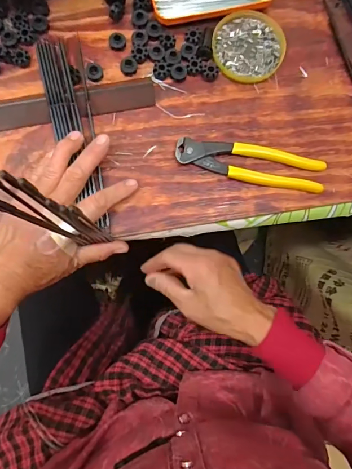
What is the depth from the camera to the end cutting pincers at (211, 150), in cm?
40.1
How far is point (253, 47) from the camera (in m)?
0.416
